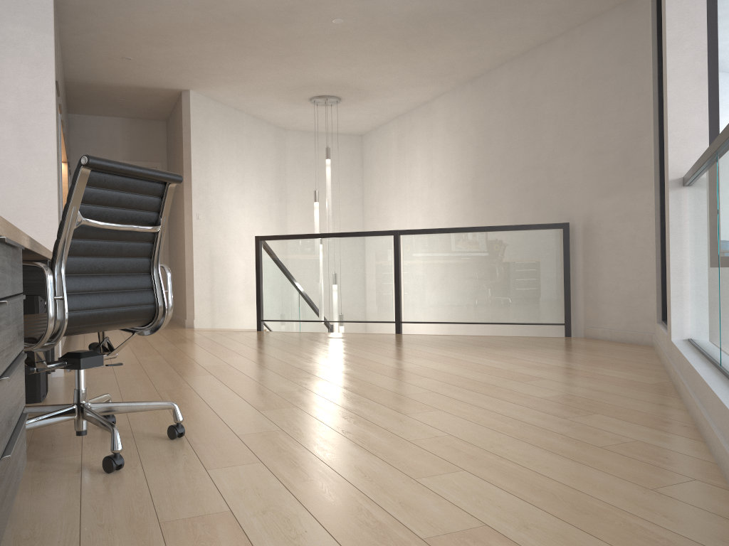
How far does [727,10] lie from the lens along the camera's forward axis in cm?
352

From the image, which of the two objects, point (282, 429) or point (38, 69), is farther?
point (38, 69)

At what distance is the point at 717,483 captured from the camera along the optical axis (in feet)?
5.84

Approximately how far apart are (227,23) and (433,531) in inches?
189

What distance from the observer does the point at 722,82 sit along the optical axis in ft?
11.6

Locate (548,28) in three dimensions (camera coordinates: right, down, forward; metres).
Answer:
(1.60, -2.13, 5.49)

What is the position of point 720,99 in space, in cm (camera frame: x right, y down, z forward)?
(200, -98, 354)

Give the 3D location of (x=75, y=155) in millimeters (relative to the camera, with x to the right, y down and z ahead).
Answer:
(-3717, -1513, 8108)

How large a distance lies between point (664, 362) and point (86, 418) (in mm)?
3195

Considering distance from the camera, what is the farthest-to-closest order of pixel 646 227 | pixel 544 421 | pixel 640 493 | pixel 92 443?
pixel 646 227 > pixel 544 421 > pixel 92 443 > pixel 640 493

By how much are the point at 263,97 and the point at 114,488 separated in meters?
6.28

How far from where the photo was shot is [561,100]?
568 cm

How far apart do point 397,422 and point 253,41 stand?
14.0 ft

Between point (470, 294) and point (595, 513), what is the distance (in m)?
4.29

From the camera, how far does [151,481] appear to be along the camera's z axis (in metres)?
1.89

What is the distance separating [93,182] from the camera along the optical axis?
201 cm

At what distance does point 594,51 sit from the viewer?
17.4ft

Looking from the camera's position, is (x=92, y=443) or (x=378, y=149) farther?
(x=378, y=149)

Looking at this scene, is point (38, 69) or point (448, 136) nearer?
point (38, 69)

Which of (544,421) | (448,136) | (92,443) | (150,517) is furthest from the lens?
(448,136)

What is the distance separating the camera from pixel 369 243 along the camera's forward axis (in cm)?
620

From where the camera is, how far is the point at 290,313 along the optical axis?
6.52 meters

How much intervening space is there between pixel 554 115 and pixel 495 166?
96 cm
